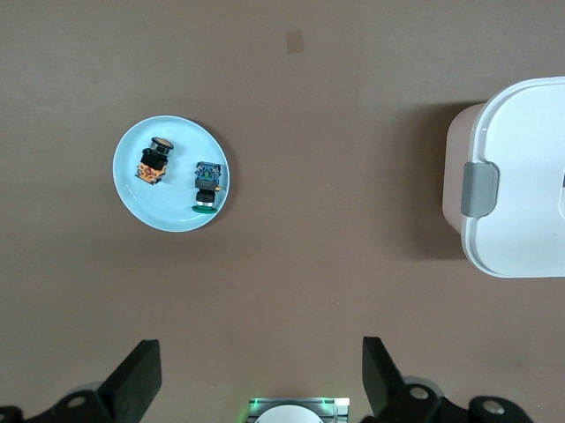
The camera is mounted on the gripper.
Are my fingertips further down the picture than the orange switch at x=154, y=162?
yes
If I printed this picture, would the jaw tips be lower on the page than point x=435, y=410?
no
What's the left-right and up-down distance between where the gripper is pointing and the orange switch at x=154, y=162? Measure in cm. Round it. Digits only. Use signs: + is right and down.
(-19, -11)
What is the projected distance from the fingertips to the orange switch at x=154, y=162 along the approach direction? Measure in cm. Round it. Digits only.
36
